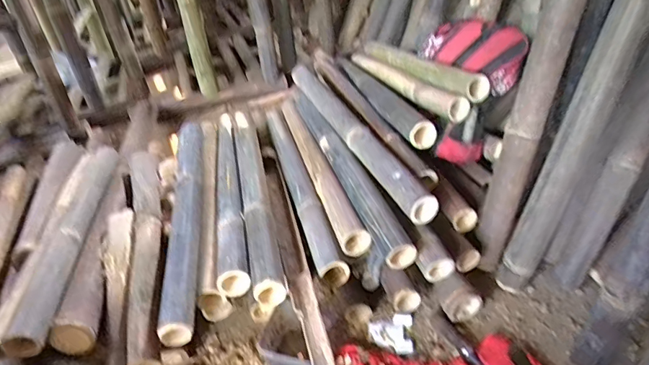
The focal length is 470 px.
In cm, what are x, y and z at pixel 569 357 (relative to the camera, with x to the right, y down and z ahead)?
(40.2, 28.7, 76.7)

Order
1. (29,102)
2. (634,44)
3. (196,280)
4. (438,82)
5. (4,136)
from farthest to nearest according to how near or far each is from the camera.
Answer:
(29,102), (4,136), (438,82), (196,280), (634,44)

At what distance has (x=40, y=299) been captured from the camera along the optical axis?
2.725ft

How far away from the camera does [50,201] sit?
1.149 m

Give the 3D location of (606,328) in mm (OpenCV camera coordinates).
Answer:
(435, 226, 721)

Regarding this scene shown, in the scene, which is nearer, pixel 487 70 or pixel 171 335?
pixel 171 335

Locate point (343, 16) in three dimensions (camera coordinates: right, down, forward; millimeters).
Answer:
(84, -729, 2054)

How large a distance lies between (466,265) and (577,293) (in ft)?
0.713

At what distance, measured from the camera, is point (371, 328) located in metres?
0.894

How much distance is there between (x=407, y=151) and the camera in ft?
3.143

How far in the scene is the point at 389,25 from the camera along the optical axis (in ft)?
5.447

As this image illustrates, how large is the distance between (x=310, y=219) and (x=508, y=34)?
620mm

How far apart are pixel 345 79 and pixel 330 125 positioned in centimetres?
22.6

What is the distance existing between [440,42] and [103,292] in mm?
967

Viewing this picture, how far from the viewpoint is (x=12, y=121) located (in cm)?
158.8

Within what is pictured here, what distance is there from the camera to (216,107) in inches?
68.02

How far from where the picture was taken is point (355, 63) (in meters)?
1.436

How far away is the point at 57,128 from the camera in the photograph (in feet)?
5.300

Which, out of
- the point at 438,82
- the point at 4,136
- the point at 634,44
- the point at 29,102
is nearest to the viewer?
the point at 634,44

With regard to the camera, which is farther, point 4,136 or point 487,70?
point 4,136

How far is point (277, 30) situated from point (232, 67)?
0.258 m

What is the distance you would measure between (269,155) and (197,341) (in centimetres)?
48.0

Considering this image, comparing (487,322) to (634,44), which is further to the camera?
(487,322)
